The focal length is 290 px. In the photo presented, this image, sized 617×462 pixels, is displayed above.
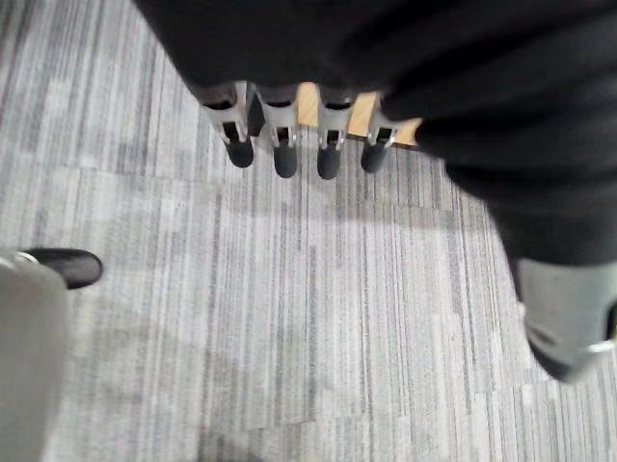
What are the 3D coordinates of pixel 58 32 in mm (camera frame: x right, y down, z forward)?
(-477, -385, 530)

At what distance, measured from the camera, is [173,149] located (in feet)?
1.835

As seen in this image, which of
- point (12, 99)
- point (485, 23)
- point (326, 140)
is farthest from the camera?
point (12, 99)

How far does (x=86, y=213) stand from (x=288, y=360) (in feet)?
1.464

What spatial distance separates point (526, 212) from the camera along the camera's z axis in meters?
0.063

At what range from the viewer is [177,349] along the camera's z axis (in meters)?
0.514

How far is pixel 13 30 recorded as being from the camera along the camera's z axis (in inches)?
19.95

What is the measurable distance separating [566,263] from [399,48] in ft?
0.193

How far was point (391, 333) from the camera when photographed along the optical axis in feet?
2.101

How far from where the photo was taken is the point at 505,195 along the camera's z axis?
2.49 inches

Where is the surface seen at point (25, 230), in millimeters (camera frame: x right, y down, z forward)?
(-469, -15, 468)

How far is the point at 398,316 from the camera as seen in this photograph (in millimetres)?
652

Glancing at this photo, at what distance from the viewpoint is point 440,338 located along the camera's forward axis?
26.73 inches

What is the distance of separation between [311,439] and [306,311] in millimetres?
240

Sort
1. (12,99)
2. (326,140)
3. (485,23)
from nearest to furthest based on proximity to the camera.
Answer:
(485,23) < (326,140) < (12,99)

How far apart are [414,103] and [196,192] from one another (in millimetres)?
562

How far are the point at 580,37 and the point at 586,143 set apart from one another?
18mm

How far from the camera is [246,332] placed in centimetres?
55.1

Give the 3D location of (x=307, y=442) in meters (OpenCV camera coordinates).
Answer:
(-0.018, 0.386, 0.557)

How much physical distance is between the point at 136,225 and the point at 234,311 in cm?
23.4

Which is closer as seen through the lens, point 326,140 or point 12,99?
point 326,140

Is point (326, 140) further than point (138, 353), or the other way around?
point (138, 353)

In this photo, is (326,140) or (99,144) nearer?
(326,140)
